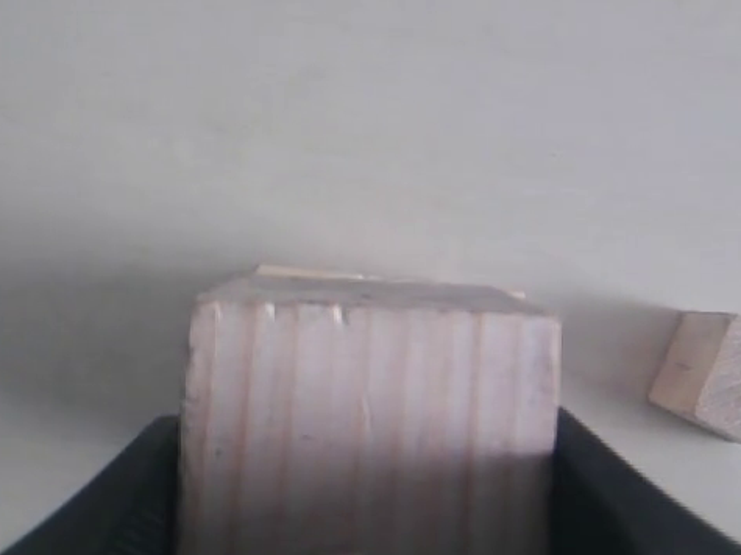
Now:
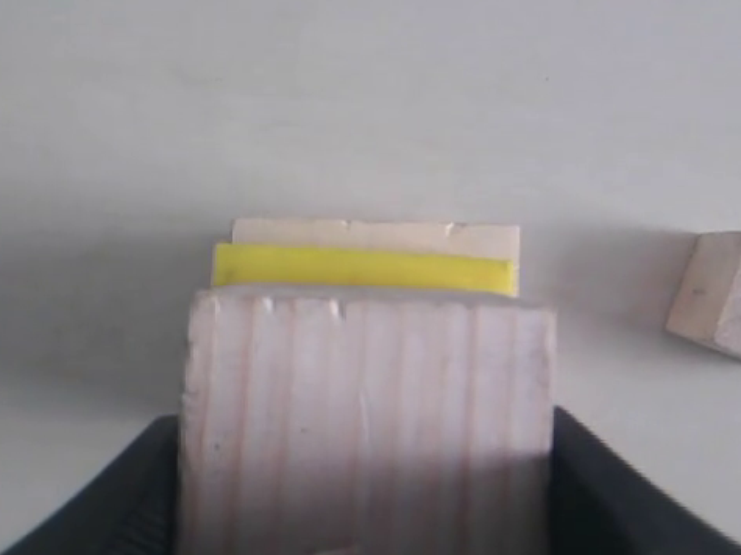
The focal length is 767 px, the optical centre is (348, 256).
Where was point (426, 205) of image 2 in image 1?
[431, 263]
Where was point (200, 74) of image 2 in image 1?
[228, 122]
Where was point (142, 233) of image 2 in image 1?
[158, 267]
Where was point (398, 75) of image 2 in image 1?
[413, 140]
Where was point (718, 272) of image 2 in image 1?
[701, 349]
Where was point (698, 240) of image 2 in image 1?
[682, 318]
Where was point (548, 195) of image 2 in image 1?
[546, 264]
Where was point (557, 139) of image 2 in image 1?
[558, 212]
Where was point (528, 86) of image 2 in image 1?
[533, 160]
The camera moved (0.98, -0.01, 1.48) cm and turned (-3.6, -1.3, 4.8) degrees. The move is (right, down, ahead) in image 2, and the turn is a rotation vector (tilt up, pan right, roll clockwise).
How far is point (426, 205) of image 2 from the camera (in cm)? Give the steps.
Same point in image 1: (431, 263)
Lens distortion: small
Corrected for the turn = (431, 263) rotated by (3.6, 1.3, -4.8) degrees = (447, 207)
Shift in x = 447 − 426 = 21 px
Pixels from centre = 447 − 348 = 99 px
Depth = (focal length × move right − pixels from centre × move ahead) / shift = (767 × 0.98 − 99 × 1.48) / 21 = (751.66 − 146.52) / 21 = 605.14 / 21 = 28.8 cm
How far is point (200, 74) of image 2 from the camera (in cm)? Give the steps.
Same point in image 1: (228, 122)
Lens distortion: small
Corrected for the turn = (228, 122) rotated by (3.6, 1.3, -4.8) degrees = (231, 82)
Shift in x = 231 − 200 = 31 px
Pixels from centre = 231 − 348 = -117 px
Depth = (focal length × move right − pixels from centre × move ahead) / shift = (767 × 0.98 − (-117) × 1.48) / 31 = (751.66 − (-173.16)) / 31 = 924.82 / 31 = 29.8 cm
